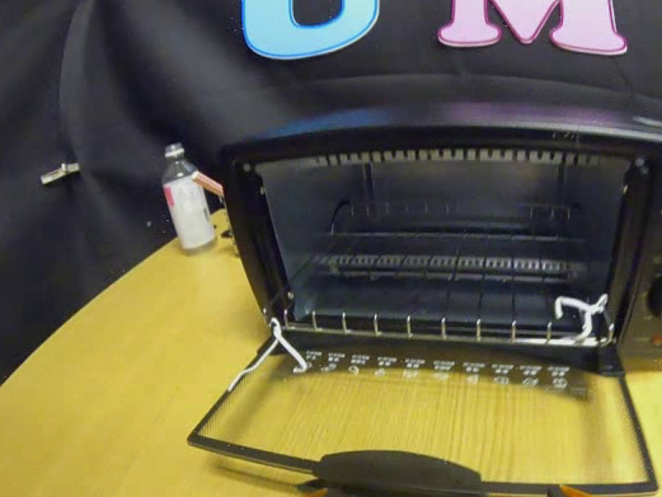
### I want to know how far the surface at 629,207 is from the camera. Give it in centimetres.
19.2 centimetres

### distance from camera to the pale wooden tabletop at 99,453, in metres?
0.274 metres

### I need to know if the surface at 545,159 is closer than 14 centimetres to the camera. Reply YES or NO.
NO

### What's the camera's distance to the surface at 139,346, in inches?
17.0 inches

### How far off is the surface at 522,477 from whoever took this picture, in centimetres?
17.4 centimetres

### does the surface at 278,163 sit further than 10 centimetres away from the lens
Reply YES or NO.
YES

